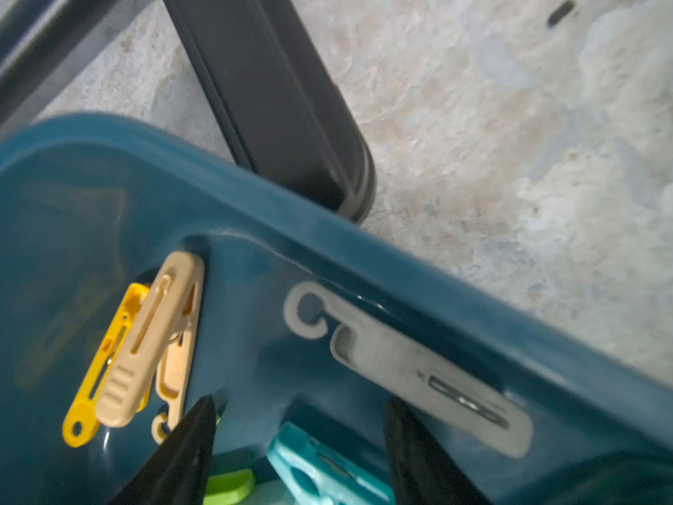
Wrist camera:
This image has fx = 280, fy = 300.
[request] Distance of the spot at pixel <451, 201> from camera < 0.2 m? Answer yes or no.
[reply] yes
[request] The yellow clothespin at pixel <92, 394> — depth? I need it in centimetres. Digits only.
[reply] 9
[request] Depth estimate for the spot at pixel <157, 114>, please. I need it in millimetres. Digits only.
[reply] 122
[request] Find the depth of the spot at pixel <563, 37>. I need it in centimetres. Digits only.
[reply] 10
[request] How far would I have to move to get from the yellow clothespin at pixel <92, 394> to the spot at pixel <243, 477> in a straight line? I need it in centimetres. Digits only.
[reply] 6
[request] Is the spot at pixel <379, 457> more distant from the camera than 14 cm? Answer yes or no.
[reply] no
